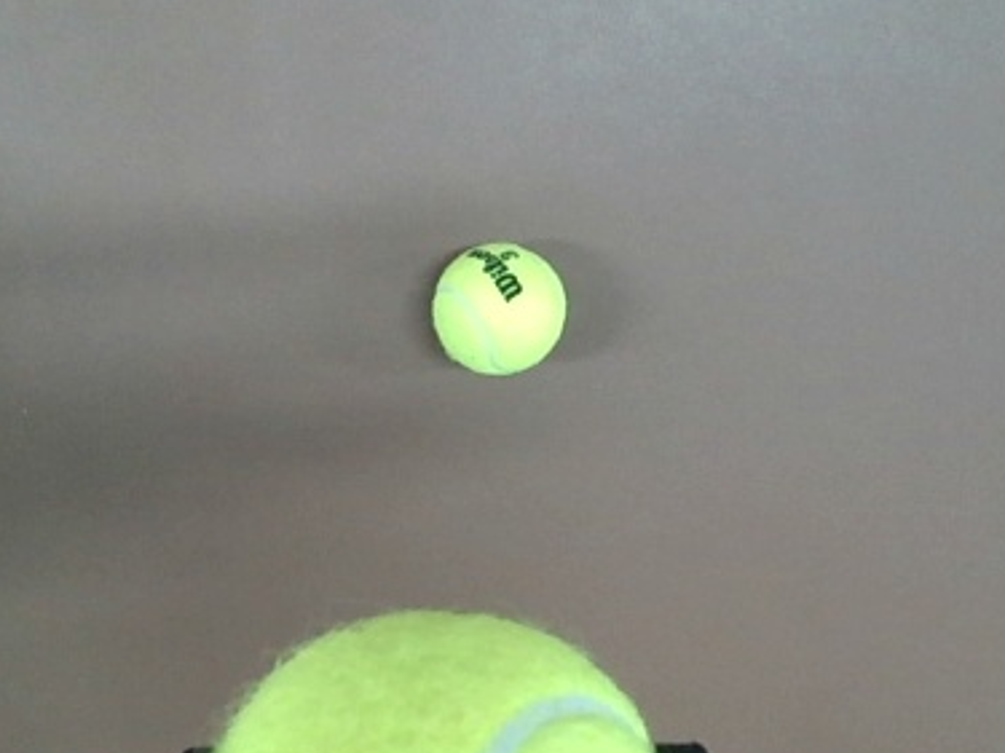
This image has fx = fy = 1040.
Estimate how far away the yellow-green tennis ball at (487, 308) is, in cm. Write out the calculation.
True span ≈ 6.7 cm
Edges: (432, 308), (564, 308)
Span in pixels = 564 − 432 = 132 px
Distance = focal length × true span / span in pixels = 1040 × 6.7 / 132 = 52.8 cm
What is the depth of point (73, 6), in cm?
52.4
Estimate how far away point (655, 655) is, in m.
0.634
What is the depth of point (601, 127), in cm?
54.2
